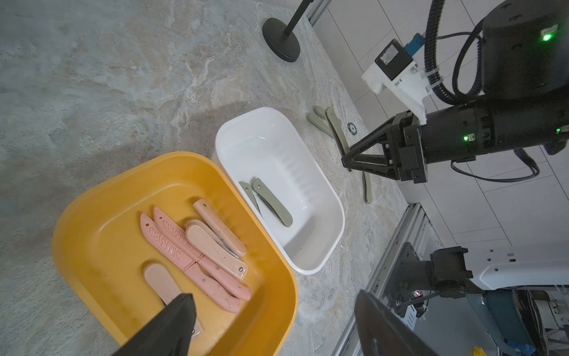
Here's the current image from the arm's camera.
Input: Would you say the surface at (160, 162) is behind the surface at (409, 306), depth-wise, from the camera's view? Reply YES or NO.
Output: NO
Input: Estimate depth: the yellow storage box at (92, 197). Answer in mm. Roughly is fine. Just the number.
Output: 175
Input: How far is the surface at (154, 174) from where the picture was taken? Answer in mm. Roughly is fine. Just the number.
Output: 225
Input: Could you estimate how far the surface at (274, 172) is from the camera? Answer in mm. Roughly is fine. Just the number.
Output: 375
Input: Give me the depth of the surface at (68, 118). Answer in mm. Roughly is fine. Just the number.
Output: 232
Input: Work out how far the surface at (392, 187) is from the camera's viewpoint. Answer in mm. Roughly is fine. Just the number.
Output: 624
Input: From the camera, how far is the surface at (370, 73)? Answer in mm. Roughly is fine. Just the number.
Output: 233
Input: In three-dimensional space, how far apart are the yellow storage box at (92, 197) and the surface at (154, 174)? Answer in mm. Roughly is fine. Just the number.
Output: 60
